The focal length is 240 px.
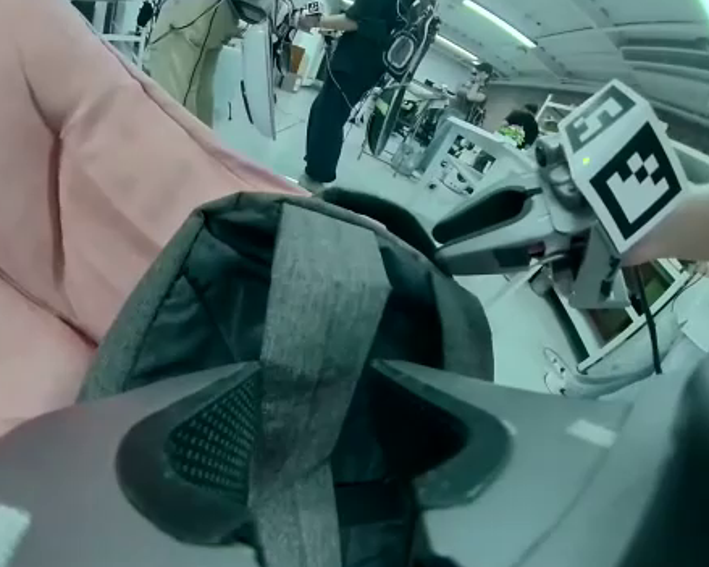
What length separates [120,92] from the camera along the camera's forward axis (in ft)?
0.430

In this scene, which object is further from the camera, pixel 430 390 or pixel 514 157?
pixel 514 157

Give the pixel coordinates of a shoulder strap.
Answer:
(315, 370)

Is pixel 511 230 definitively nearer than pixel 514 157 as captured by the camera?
Yes

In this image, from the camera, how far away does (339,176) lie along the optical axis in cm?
203.9

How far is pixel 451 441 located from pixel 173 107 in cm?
32.9

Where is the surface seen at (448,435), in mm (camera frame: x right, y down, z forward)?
(26, 41, 61)

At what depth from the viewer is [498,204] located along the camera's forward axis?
203 mm

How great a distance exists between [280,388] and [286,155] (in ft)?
7.209

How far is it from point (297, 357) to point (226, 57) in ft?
8.530

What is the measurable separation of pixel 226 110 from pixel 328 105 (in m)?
1.703

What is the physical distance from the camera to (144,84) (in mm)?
149

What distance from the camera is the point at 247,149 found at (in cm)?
170.2

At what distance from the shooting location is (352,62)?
91.5 cm

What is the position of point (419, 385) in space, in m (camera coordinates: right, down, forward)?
(0.020, 0.031, 0.074)

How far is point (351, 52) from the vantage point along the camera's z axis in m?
0.883

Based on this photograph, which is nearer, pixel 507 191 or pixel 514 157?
pixel 507 191

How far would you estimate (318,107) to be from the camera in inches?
44.76
